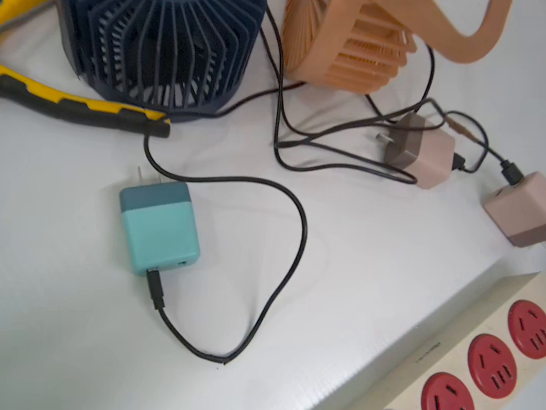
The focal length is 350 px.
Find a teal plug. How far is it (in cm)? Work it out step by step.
Position in the image: (157, 209)
Edge pixels: (152, 184), (167, 268)
Size in the image = sqrt((167 - 152)**2 + (268 - 184)**2) = 85 px
True size ~ 4.8 cm
Distance from the camera = focal length * true size / size in the image = 350 * 4.8 / 85 = 19.8 cm
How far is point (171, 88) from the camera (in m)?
0.219
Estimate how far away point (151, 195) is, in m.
0.205
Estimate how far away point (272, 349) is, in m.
0.223
